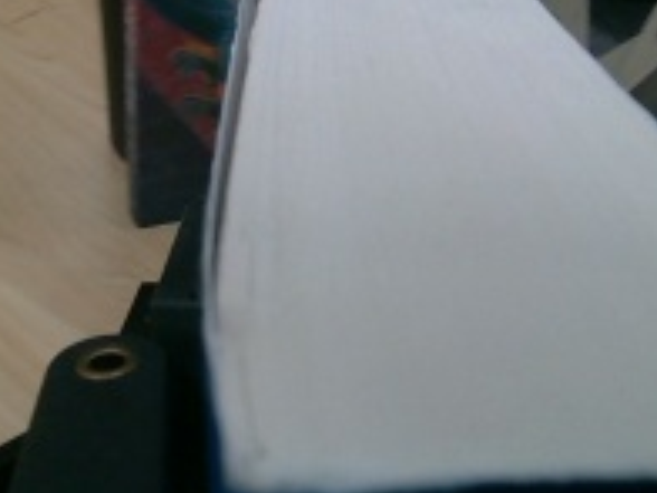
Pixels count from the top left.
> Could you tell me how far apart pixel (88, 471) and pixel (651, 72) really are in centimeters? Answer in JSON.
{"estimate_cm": 33.3}
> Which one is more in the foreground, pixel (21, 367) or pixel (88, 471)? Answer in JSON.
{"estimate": "pixel (88, 471)"}
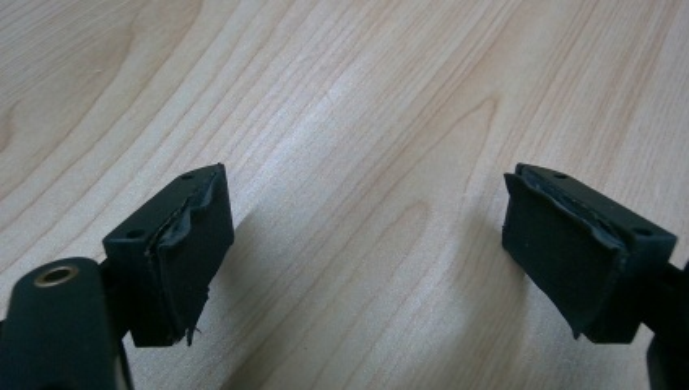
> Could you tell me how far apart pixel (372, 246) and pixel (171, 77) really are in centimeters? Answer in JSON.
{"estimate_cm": 9.3}
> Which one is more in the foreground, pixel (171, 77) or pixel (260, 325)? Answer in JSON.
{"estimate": "pixel (260, 325)"}
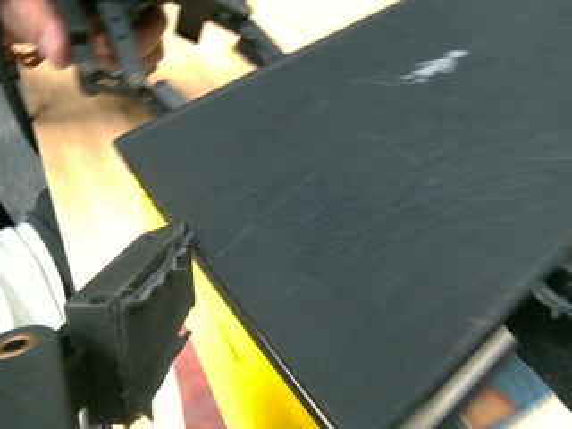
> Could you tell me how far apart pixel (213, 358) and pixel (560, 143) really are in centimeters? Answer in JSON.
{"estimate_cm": 12.8}
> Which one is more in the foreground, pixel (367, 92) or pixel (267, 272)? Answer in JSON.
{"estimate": "pixel (267, 272)"}
